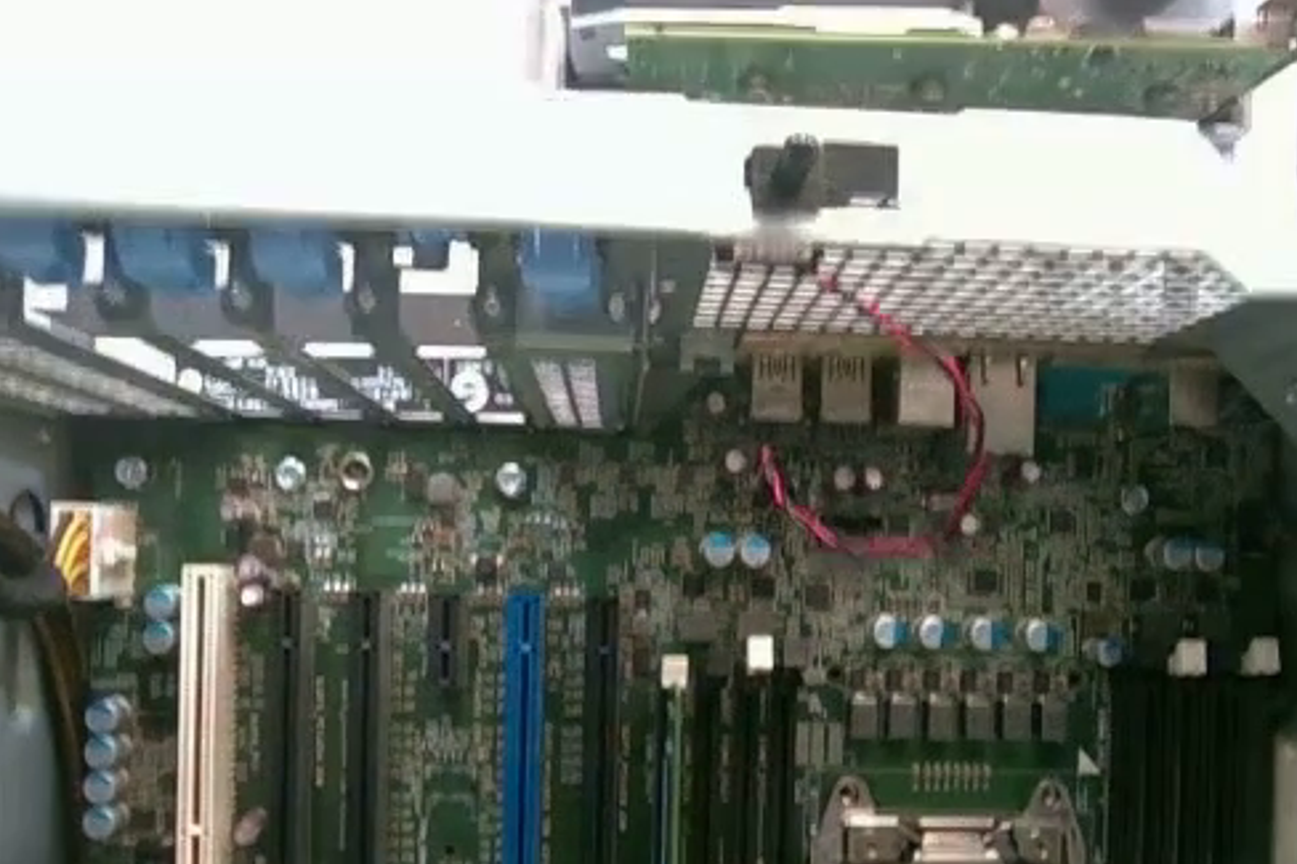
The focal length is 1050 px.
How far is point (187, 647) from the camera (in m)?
0.264
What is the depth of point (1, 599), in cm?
22.2
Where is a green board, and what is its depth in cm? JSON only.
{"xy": [934, 65], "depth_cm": 22.9}
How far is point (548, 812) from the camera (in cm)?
28.3
